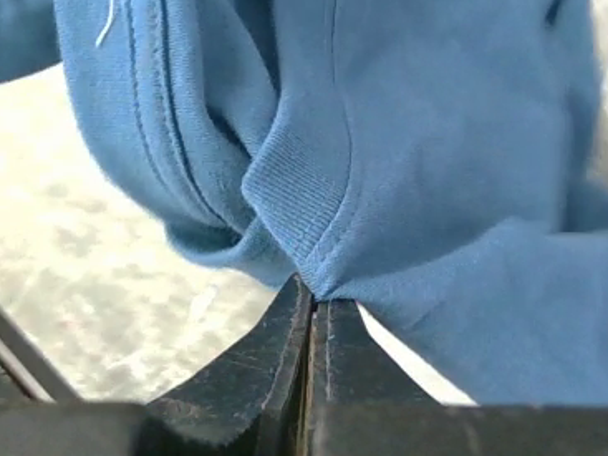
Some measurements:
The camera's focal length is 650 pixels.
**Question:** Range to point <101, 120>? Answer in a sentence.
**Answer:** The distance from the camera to point <101, 120> is 138 mm.

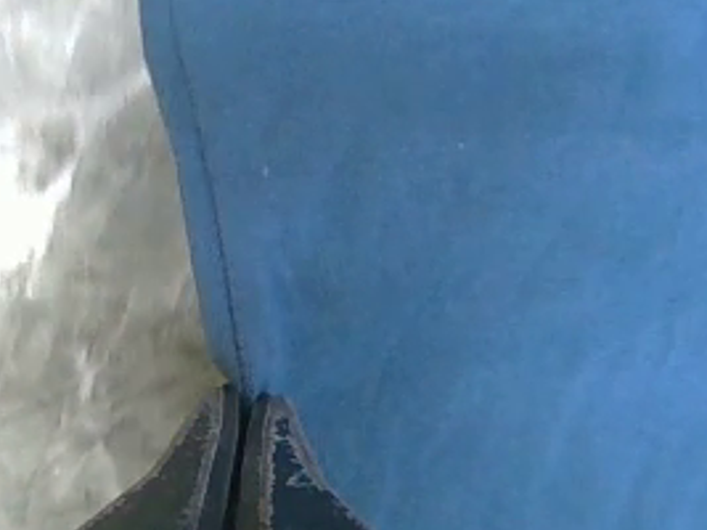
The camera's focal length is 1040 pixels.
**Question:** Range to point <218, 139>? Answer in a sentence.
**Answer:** The distance from the camera to point <218, 139> is 198 mm.

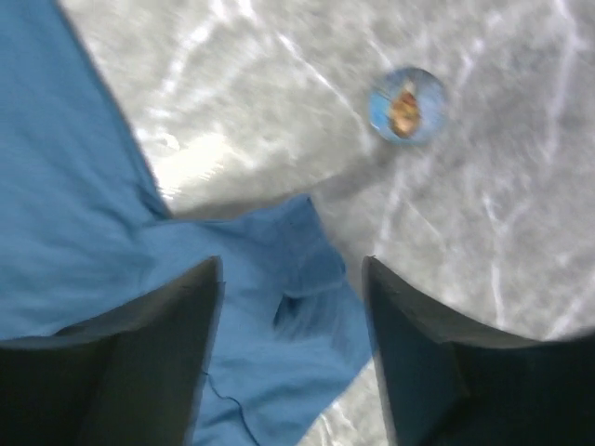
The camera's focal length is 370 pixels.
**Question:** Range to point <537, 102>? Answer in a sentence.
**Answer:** The distance from the camera to point <537, 102> is 208 mm.

